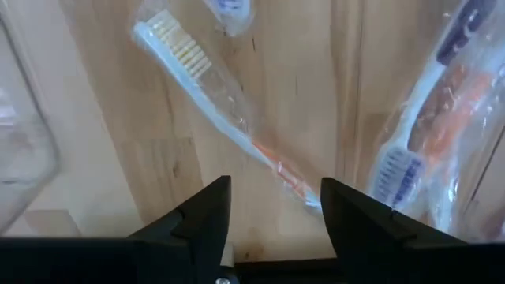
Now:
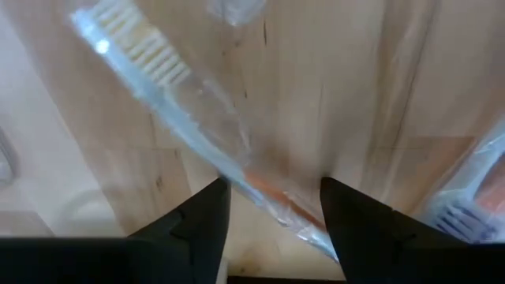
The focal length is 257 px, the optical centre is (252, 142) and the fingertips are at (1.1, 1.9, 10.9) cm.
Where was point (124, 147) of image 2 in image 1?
[149, 139]
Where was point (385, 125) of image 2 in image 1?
[345, 104]
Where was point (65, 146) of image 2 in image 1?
[101, 142]
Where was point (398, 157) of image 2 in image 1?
[360, 133]
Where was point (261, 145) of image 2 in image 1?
[261, 124]
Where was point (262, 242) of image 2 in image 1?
[263, 221]
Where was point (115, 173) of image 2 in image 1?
[140, 164]
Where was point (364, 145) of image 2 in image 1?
[334, 123]
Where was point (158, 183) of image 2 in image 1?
[175, 169]
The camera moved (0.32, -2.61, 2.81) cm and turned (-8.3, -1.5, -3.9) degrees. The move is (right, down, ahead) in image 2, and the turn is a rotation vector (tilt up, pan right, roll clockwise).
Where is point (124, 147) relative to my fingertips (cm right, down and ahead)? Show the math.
Same point in image 1: (149, 139)
Lens distortion: small
Without the rotation = (149, 139) rotated by (8.3, 1.5, 3.9) degrees = (157, 95)
Disparity in y = 95 - 147 = -52 px
Pixels from centre = 95 - 142 = -47 px
Depth = (focal length * move down - pixels from centre * move ahead) / disparity = (257 * (-2.61) - (-47) * 2.81) / (-52) = (-670.77 - (-132.07)) / (-52) = -538.7 / (-52) = 10.4 cm
Right of the camera = (x - centre x) * depth / focal length = (124 - 252) * 10.4 / 257 = -5.2 cm
Down from the camera = (y - centre y) * depth / focal length = (147 - 142) * 10.4 / 257 = 0.2 cm
From the fingertips = (right, down, depth) - fingertips = (-5.2, 0.2, 10.4) - (1.1, 1.9, 10.9) = (-6.3, -1.7, -0.5) cm
Would the fingertips close on that exact spot? no
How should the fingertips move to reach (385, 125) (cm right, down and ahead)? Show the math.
Same point in image 1: (345, 104)
Lens distortion: small
Without the rotation = (345, 104) rotated by (8.3, 1.5, 3.9) degrees = (360, 71)
Disparity in y = 71 - 125 = -54 px
Pixels from centre = 71 - 142 = -71 px
Depth = (focal length * move down - pixels from centre * move ahead) / disparity = (257 * (-2.61) - (-71) * 2.81) / (-54) = (-670.77 - (-199.51)) / (-54) = -471.26 / (-54) = 8.7 cm
Right of the camera = (x - centre x) * depth / focal length = (385 - 252) * 8.7 / 257 = 4.5 cm
Down from the camera = (y - centre y) * depth / focal length = (125 - 142) * 8.7 / 257 = -0.6 cm
From the fingertips = (right, down, depth) - fingertips = (4.5, -0.6, 8.7) - (1.1, 1.9, 10.9) = (3.4, -2.5, -2.2) cm
Would the fingertips close on that exact spot? no
